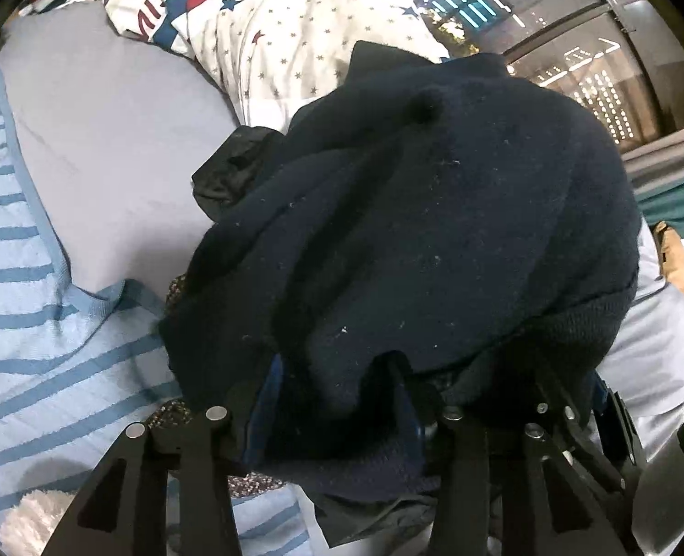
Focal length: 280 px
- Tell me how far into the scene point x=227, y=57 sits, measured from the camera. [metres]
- 0.238 metres
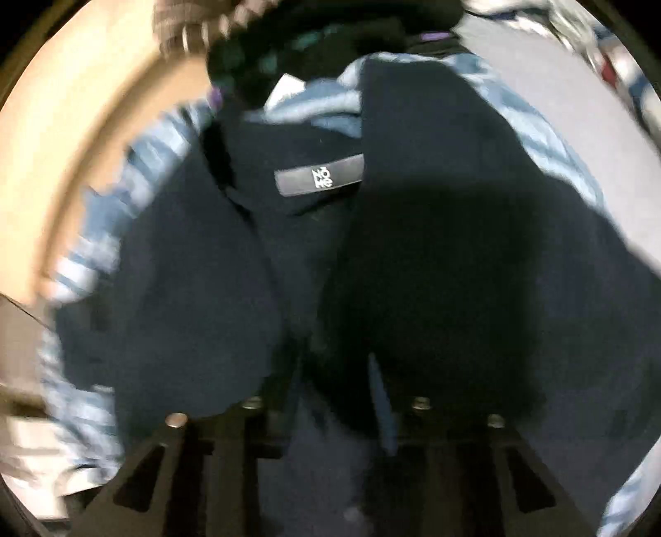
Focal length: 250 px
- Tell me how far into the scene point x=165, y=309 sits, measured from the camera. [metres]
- 0.151 metres
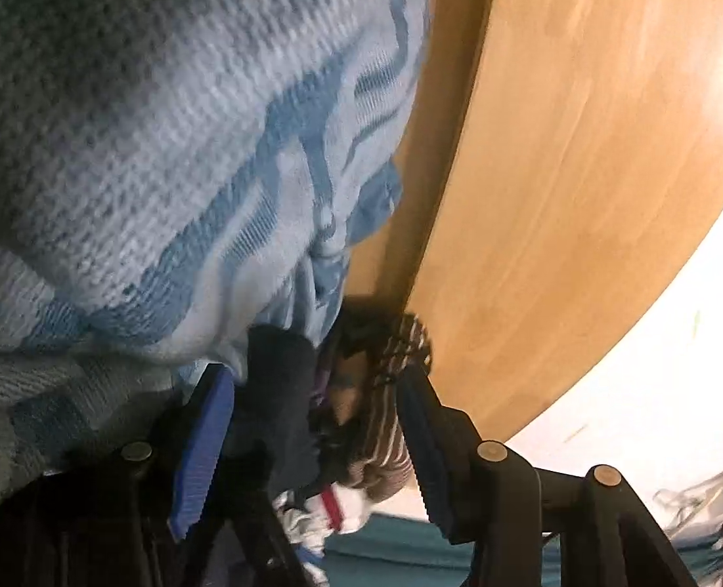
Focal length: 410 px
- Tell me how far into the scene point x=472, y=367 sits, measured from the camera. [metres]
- 0.607 metres
